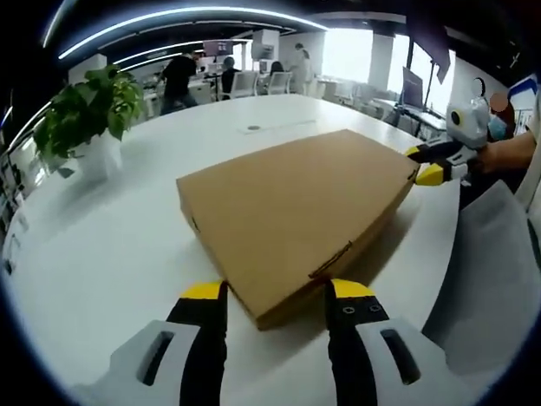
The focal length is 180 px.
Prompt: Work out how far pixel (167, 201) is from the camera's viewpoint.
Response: Approximately 284mm.

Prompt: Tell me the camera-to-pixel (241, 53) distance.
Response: Somewhere near 4308mm.

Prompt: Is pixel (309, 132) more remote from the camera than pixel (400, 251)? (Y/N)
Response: Y

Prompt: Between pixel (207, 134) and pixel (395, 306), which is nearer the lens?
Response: Pixel (395, 306) sits closer.

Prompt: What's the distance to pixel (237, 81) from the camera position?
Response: I'd say 2150mm.

